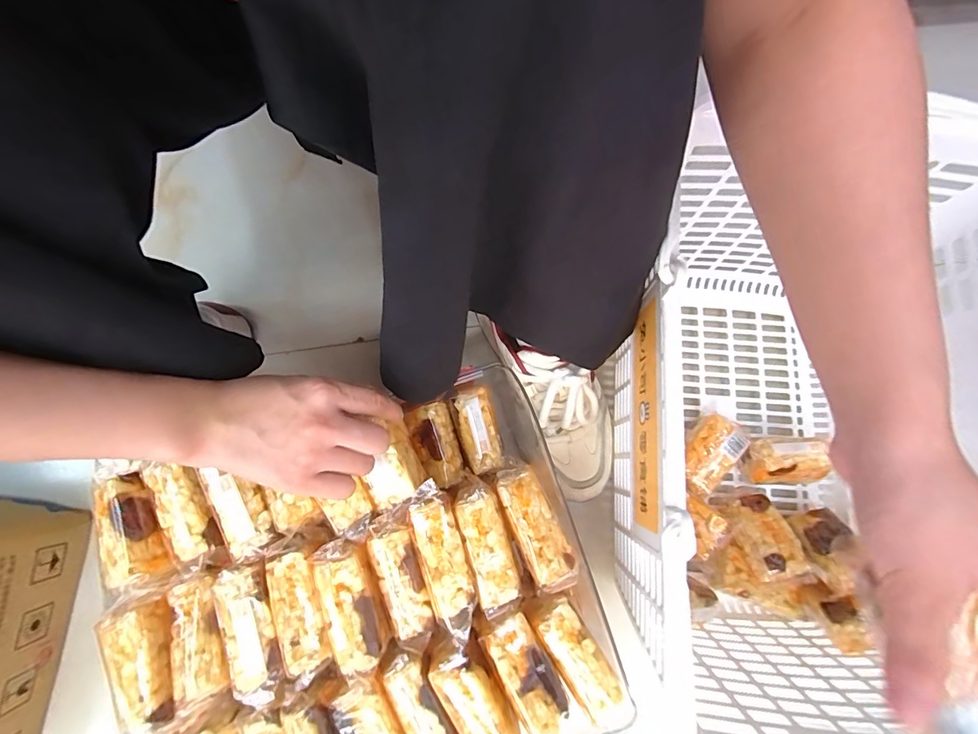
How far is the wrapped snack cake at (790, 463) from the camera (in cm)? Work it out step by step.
Edges: (739, 465), (831, 467)
True size ~ 9.5 cm
Size in pixels = sqrt((831 - 739)**2 + (467 - 465)**2) = 92 px
Focal length ~ 440 px
Depth = focal length * true size / size in pixels = 440 * 9.5 / 92 = 45.4 cm
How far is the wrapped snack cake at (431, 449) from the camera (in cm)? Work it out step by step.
Edges: (424, 404), (450, 487)
True size ~ 7.7 cm
Size in pixels = sqrt((450 - 424)**2 + (487 - 404)**2) = 87 px
Depth = focal length * true size / size in pixels = 440 * 7.7 / 87 = 38.9 cm
